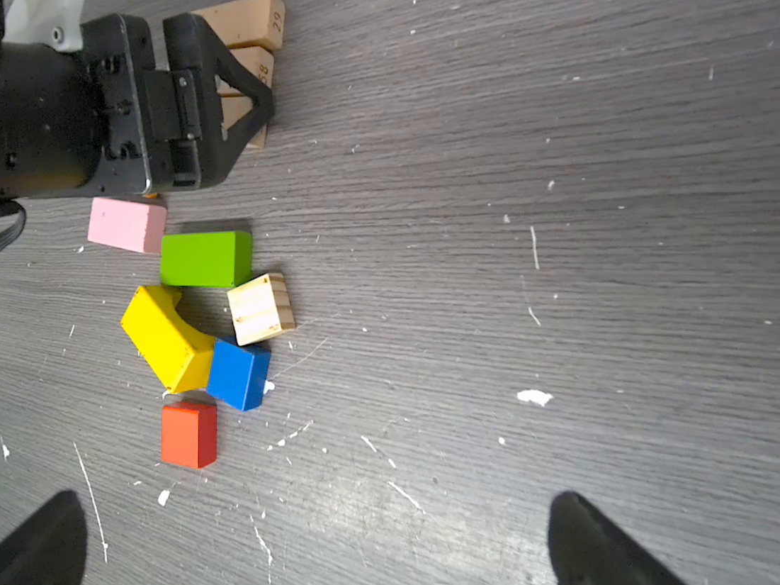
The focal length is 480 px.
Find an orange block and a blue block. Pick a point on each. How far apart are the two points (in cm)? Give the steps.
Orange block: at (186, 420), depth ~ 26.9 cm
Blue block: at (238, 375), depth ~ 25.4 cm
Gap in the image plane ~ 4.2 cm
Depth gap = 26.9 - 25.4 = 1.5 cm
Total distance = sqrt(gap in the image plane**2 + depth gap**2) = sqrt(4.2**2 + 1.5**2) = 4.5 cm
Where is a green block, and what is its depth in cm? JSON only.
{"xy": [205, 260], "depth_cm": 27.3}
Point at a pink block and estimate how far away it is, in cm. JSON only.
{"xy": [125, 225], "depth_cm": 31.4}
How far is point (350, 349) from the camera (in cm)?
23.7
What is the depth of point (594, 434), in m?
0.180
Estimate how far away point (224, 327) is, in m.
0.281
